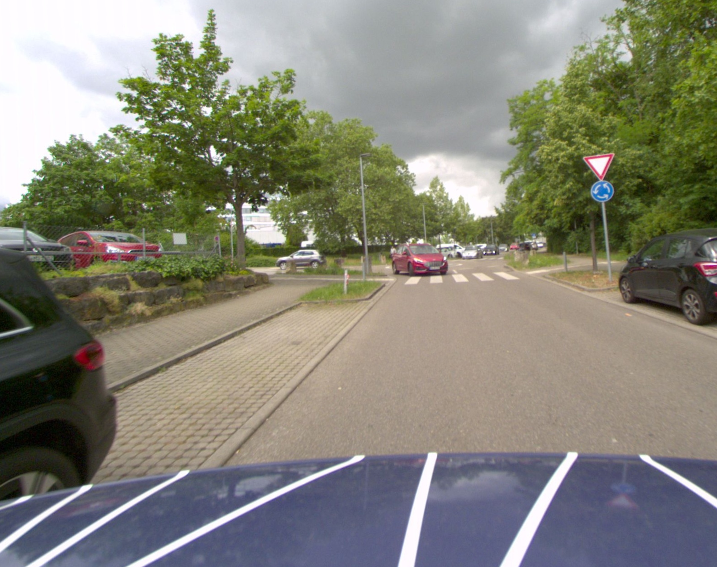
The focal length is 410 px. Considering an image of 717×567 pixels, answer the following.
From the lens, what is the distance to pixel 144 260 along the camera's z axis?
42.2 ft

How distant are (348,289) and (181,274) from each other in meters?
4.31

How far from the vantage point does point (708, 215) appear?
43.4ft

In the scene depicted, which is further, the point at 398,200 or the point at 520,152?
the point at 398,200

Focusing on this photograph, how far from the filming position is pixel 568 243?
29.4m

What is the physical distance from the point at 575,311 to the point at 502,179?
112ft

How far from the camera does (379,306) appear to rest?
11.5 m

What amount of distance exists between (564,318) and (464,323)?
2101mm

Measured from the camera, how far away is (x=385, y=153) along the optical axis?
5154 centimetres

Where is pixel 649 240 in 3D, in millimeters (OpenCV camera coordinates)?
(12301, -1740, 15521)

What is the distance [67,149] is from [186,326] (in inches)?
2298

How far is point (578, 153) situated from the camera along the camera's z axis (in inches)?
474

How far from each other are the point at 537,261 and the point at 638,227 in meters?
5.57

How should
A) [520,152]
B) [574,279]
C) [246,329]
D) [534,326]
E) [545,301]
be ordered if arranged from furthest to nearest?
[520,152], [574,279], [545,301], [246,329], [534,326]

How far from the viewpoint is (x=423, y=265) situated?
19239 mm

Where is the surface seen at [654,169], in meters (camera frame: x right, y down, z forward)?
(13.31, -5.08, 16.21)

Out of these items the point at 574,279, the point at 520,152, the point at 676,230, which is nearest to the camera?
the point at 574,279

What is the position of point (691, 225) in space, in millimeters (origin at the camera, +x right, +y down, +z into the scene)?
(12415, -2087, 13363)

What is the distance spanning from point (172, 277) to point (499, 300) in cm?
841

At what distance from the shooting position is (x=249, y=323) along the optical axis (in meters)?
9.62

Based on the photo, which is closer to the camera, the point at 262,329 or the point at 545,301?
the point at 262,329

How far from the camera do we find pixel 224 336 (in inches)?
332

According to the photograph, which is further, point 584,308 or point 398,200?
point 398,200
